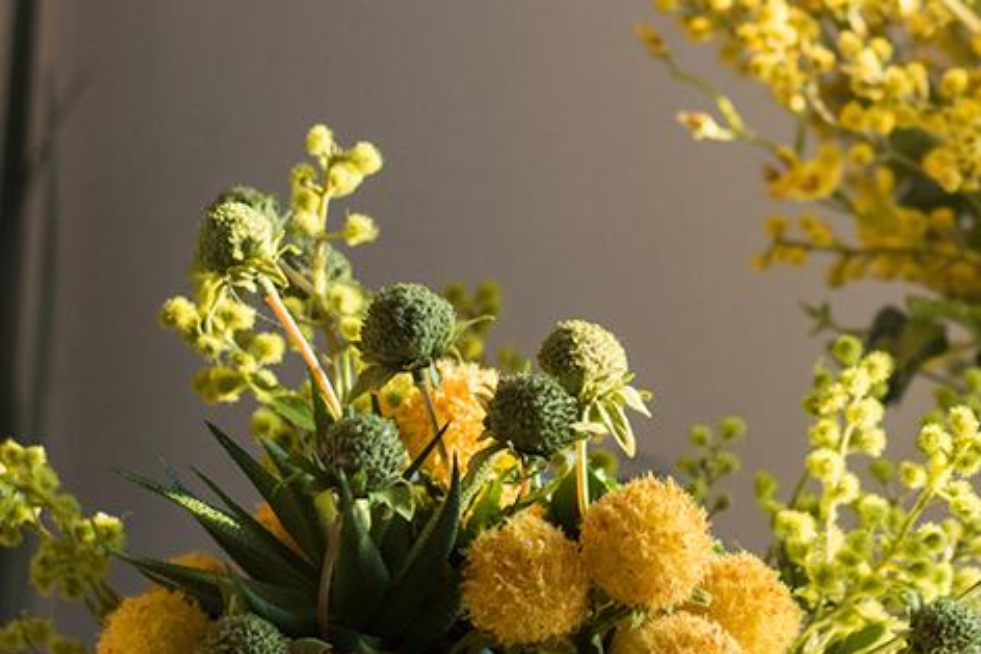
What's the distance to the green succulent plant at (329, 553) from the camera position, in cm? 114.5 cm
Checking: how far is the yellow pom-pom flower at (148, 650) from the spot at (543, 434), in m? 0.134 m
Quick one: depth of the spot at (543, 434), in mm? 1132 mm
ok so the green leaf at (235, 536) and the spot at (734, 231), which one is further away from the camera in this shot the spot at (734, 231)
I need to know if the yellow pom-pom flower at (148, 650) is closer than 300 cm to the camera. yes
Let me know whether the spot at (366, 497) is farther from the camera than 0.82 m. yes
